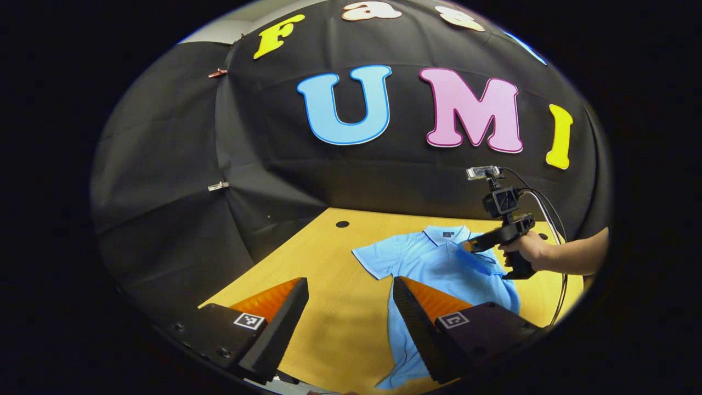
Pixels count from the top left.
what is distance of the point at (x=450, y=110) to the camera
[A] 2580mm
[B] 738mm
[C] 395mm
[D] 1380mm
[C] 395mm
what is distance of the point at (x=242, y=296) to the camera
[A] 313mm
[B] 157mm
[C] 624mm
[A] 313mm
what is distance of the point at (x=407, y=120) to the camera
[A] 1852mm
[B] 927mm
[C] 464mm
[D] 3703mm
[C] 464mm
